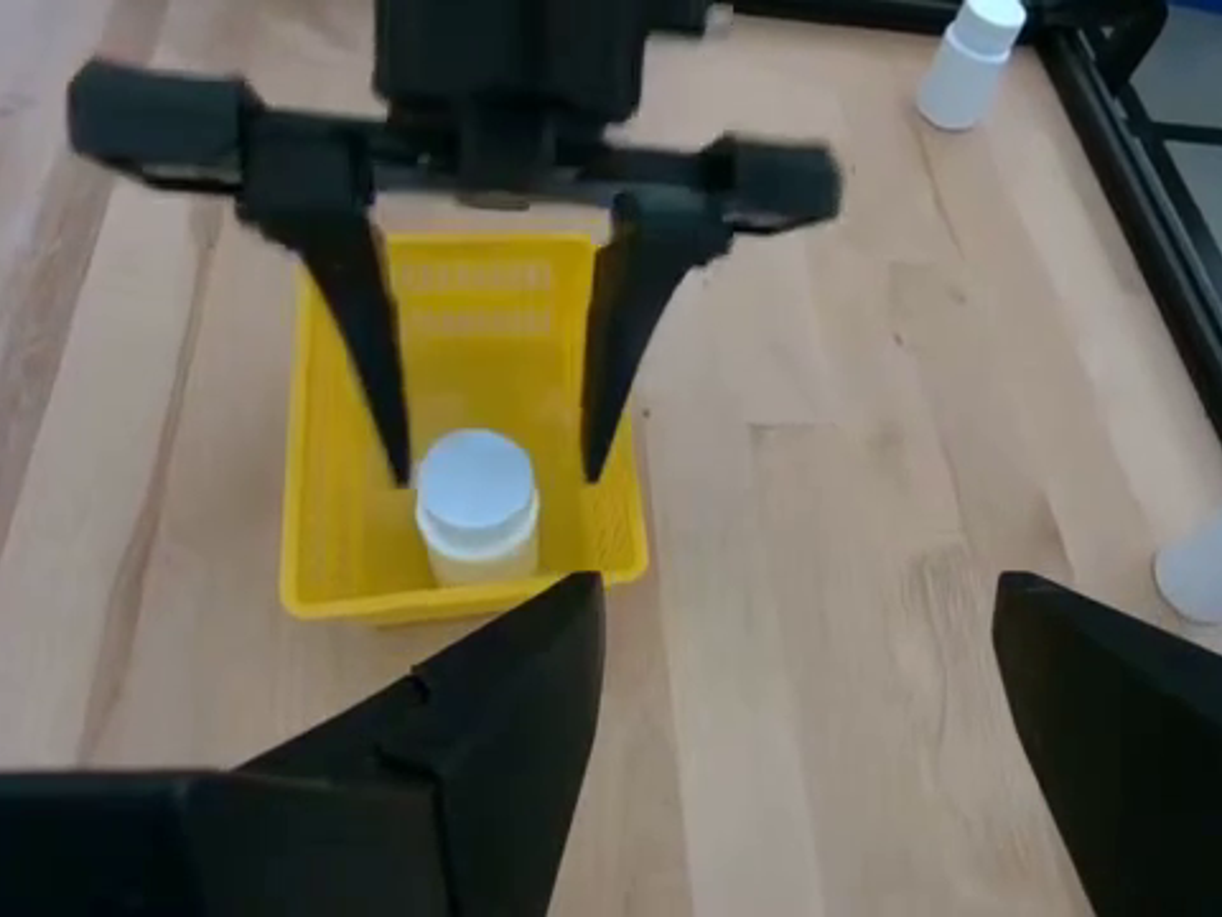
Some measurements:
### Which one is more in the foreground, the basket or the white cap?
The white cap

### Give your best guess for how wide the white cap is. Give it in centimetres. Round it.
~4 cm

